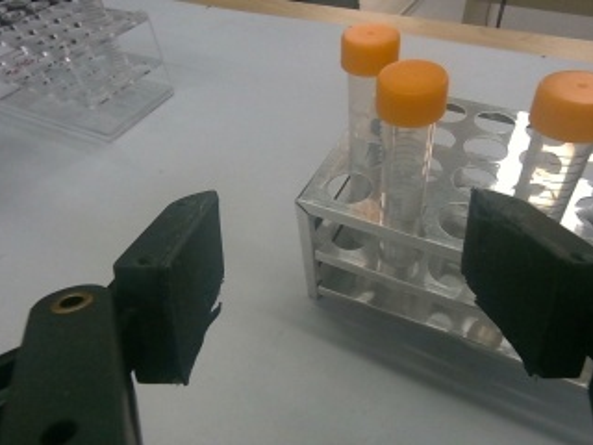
Input: depth from camera for the spot at (547, 173)
Output: around 114 millimeters
Input: Is the spot at (165, 241) located more distant from the camera compared to the spot at (162, 162)? Write 1 for yes and 0 for no.
Output: 0
Input: What depth does the camera see the spot at (251, 25) at?
Output: around 474 millimeters
Input: The spot at (258, 73) vs the spot at (473, 340), which is nearer the lens?
Output: the spot at (473, 340)
Input: I need to know if the spot at (404, 197) is closer than 100 millimeters to the camera. Write 1 for yes and 0 for no.
Output: 0
